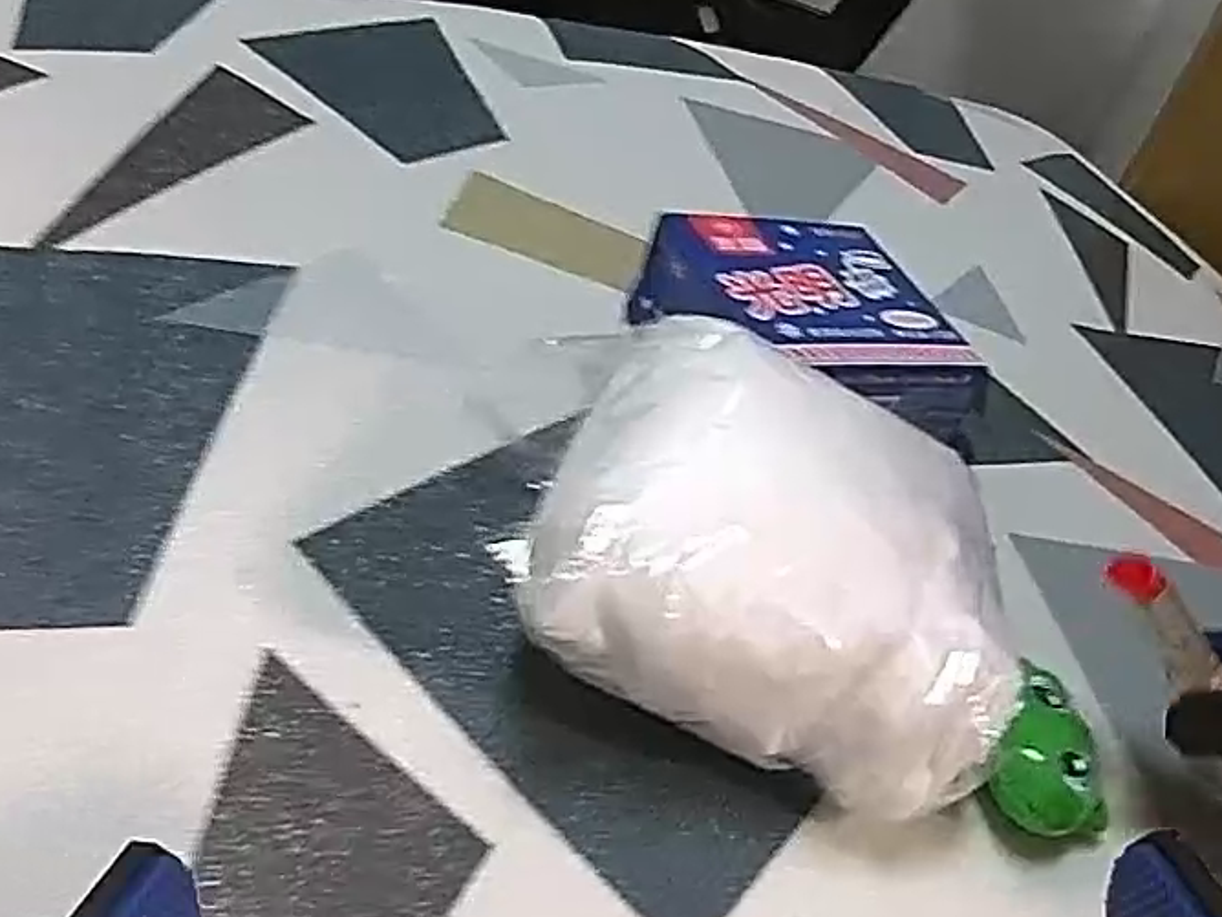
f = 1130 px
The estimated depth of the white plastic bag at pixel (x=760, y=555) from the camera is 20.8 cm.
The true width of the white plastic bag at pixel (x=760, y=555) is 10.5 cm.
